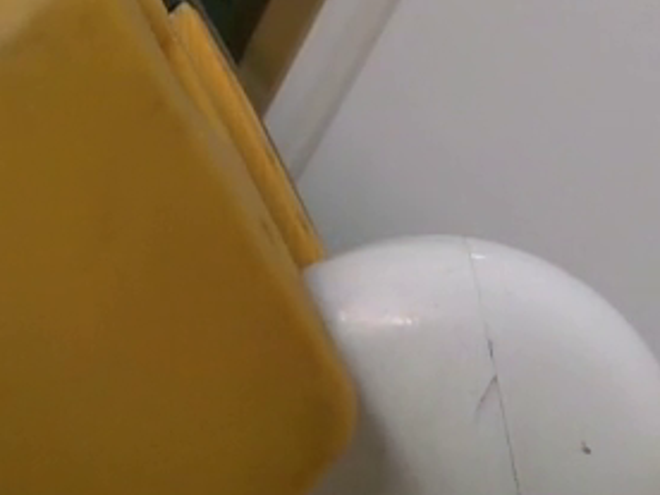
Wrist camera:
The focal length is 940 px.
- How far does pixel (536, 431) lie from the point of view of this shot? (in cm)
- 8.0 cm
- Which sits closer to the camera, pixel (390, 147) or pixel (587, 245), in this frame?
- pixel (587, 245)
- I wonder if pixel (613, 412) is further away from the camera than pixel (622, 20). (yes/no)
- no
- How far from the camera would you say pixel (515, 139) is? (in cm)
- 68.4 cm
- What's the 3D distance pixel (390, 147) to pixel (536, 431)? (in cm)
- 69.2 cm
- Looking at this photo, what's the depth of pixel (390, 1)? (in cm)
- 74.1 cm
